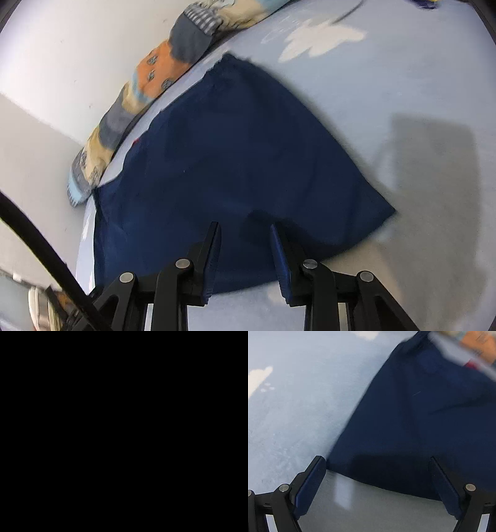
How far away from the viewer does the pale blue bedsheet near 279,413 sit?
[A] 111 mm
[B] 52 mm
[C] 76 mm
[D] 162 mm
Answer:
D
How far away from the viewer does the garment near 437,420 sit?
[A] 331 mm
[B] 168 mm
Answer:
B
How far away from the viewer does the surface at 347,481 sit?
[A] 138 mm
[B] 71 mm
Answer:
A
